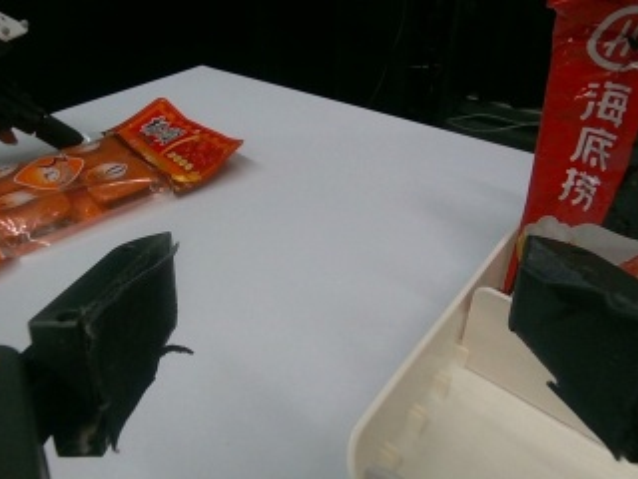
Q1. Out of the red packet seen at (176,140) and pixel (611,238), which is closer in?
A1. pixel (611,238)

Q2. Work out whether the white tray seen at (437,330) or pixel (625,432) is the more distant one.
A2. white tray seen at (437,330)

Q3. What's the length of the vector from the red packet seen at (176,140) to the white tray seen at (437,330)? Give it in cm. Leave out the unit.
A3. 34.0

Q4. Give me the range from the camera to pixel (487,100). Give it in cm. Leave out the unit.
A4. 216.4

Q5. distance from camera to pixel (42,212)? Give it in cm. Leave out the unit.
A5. 35.6

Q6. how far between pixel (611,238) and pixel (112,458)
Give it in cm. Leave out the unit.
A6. 25.7

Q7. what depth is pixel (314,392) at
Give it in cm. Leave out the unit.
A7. 23.7

